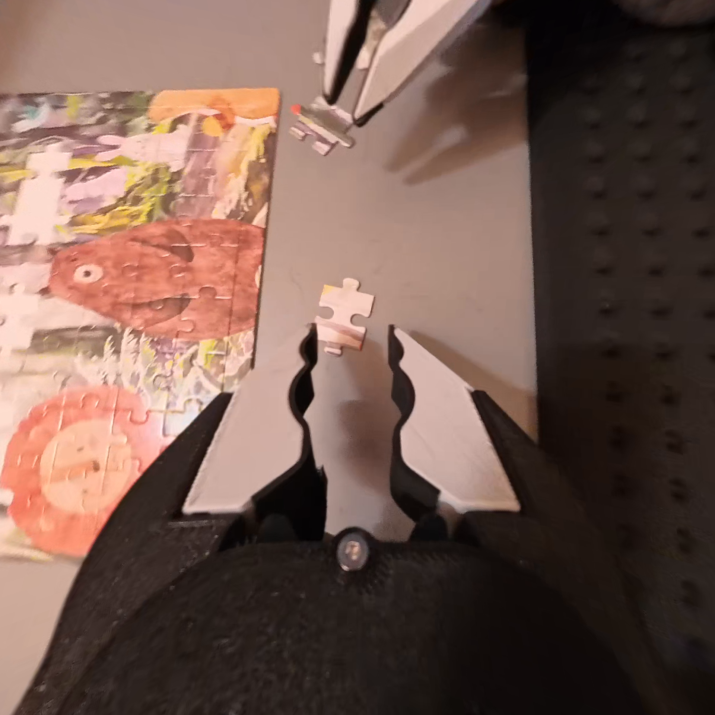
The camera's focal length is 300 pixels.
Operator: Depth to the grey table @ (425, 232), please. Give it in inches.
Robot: 7.2 in
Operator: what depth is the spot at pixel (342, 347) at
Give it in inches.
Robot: 6.9 in
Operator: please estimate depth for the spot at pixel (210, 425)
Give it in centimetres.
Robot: 8.1 cm
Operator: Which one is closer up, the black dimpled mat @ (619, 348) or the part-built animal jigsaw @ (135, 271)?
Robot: the black dimpled mat
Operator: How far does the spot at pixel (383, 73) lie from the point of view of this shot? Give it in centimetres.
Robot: 12.6 cm
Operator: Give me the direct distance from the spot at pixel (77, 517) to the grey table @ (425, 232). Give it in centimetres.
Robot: 25.7 cm
